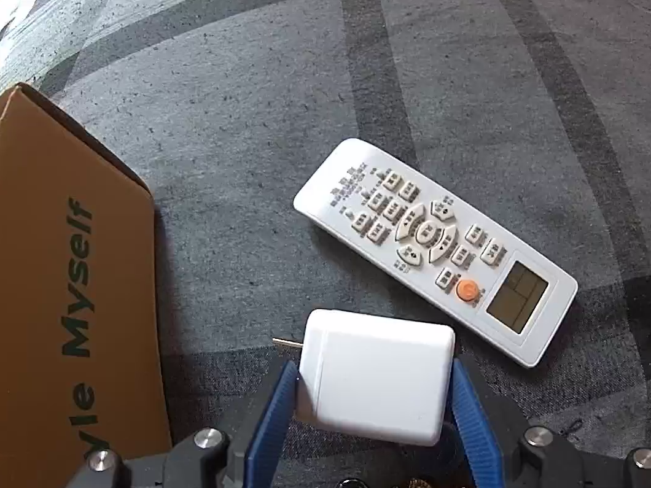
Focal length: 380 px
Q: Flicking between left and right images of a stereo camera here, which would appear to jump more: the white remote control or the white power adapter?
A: the white power adapter
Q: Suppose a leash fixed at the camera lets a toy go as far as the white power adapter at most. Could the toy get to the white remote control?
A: no
